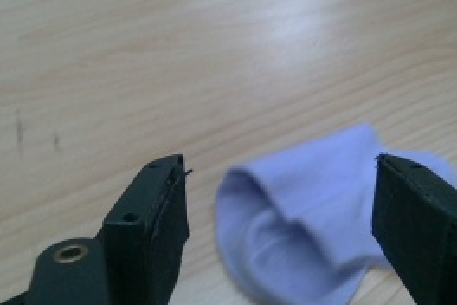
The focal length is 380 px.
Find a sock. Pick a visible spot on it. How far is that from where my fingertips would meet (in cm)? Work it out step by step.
Where the fingertips would meet: pixel (274, 186), depth ≈ 11.4 cm
Sock: pixel (300, 248), depth ≈ 17.8 cm
Ahead = object depth − fingertip depth = 17.8 − 11.4 = 6.4 cm
Right of the fingertips ≈ 1.8 cm
Down from the fingertips ≈ 3.4 cm
Total distance = √(ahead² + right² + down²) = √(6.4² + 1.8² + 3.4²) = 7.5 cm
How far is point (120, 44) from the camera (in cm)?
28.1
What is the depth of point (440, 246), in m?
0.073
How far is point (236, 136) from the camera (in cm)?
22.9
